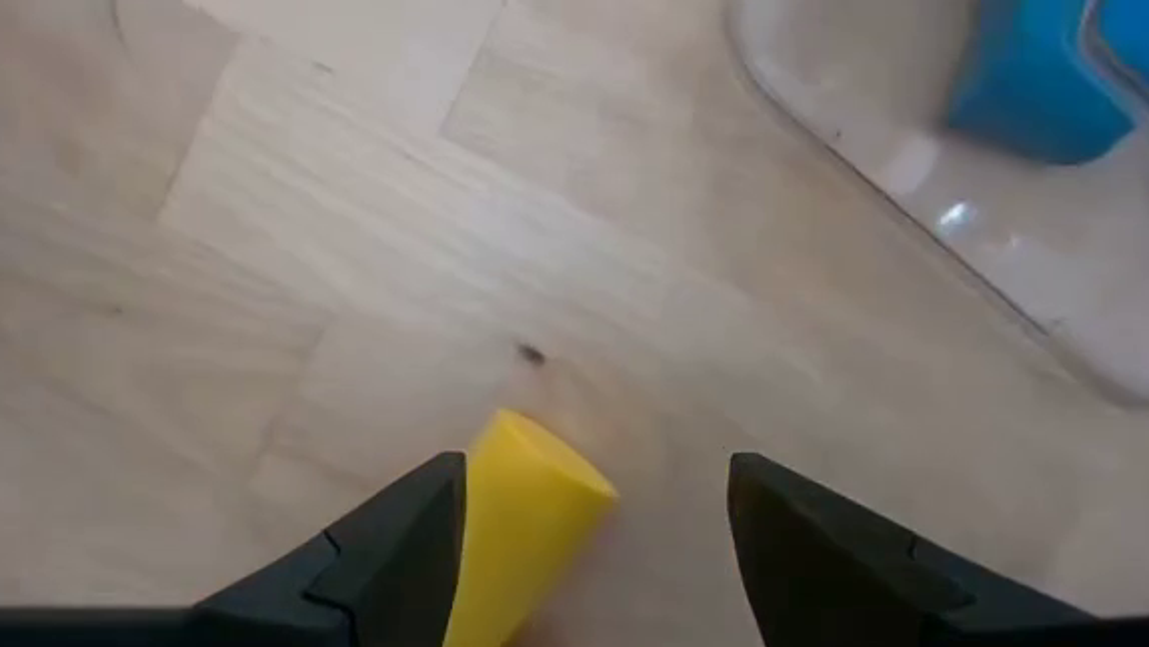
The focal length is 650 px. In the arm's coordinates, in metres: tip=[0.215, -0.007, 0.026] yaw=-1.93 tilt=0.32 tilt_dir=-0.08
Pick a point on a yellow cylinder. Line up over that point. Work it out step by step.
Yellow cylinder: pixel (539, 493)
Spot straight below the gripper: (600, 436)
Error right in the picture ≈ -0.011 m
Error up in the picture ≈ -0.007 m
Picture right, in the arm's axes = (cos(yaw), sin(yaw)) = (cos(-1.93), sin(-1.93)) = (-0.352, -0.936)
Picture up, in the arm's axes = (-sin(yaw), cos(yaw)) = (0.936, -0.352)
Move = error right · picture right + error up · picture up = -0.011 · (-0.352, -0.936) + (-0.007) · (0.936, -0.352) = (-0.003, 0.013) m
Target = tip + move = (0.215, -0.007) + (-0.003, 0.013) = (0.212, 0.006) m
Distance to move = √((-0.003)² + 0.013²) = 0.013 m
Lined up already (within 0.02 m)? 0.013 < 0.02, so yes
